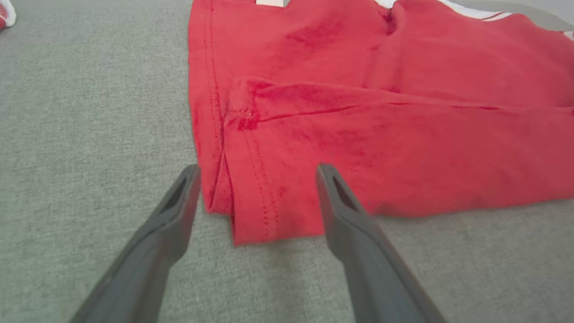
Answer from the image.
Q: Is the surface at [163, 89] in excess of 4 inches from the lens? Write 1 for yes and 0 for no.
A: 1
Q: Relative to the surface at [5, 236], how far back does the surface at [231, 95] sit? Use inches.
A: About 2.3 inches.
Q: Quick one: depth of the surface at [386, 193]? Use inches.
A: About 6.0 inches.
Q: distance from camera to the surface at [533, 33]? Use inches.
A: About 12.3 inches.
